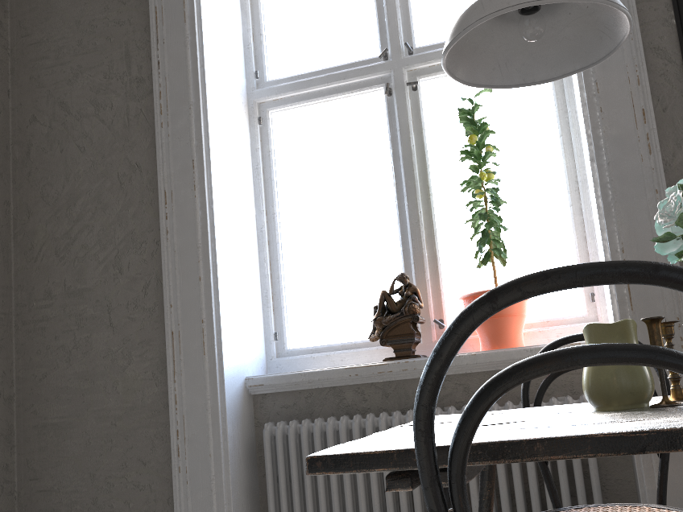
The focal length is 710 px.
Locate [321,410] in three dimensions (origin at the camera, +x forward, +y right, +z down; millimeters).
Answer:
(2660, -73, 580)

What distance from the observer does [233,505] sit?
2.49 meters

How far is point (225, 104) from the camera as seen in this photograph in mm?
2921

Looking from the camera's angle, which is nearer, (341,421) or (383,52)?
(341,421)

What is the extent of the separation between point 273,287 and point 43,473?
1.12m

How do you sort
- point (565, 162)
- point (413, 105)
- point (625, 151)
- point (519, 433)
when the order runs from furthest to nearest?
1. point (413, 105)
2. point (565, 162)
3. point (625, 151)
4. point (519, 433)

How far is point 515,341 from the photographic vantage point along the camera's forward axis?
8.06 ft

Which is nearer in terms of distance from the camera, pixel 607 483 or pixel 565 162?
pixel 607 483

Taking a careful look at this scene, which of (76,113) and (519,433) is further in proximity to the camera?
(76,113)

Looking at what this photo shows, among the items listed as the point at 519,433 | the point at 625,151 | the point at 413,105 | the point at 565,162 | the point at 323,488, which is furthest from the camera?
the point at 413,105

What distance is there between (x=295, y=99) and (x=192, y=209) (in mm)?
739

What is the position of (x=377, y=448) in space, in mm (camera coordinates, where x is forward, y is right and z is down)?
(1034, 52, 281)

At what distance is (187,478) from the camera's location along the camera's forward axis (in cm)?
252

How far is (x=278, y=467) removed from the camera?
101 inches

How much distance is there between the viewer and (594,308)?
257cm

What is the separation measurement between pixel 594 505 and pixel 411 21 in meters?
2.02

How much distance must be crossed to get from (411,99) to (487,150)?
0.47 metres

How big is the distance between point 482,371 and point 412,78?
1237 millimetres

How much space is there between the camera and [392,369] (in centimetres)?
254

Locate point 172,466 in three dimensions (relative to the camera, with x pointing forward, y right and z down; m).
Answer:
(2.55, -0.60, 0.75)

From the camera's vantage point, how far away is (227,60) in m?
3.00

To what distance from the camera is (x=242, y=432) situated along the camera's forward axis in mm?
2638

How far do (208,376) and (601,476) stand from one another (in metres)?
1.39
